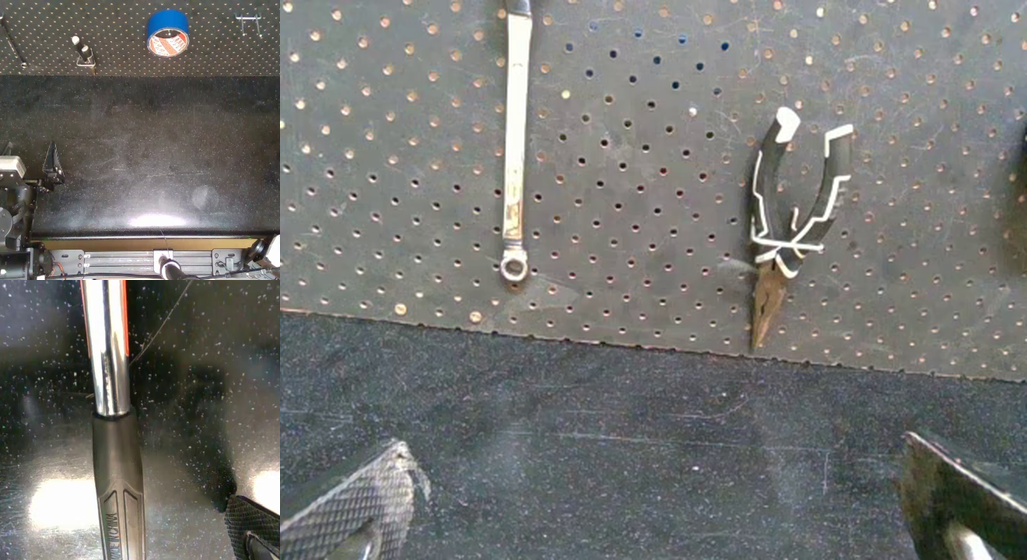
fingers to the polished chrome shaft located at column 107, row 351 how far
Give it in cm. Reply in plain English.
The separation between the fingertips and the polished chrome shaft located at column 107, row 351 measures 5.9 cm.
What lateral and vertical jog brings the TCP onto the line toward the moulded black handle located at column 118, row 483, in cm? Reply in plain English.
In its own frame, the gripper should go toward the moulded black handle located at column 118, row 483 by 0.3 cm right and 2.0 cm up.
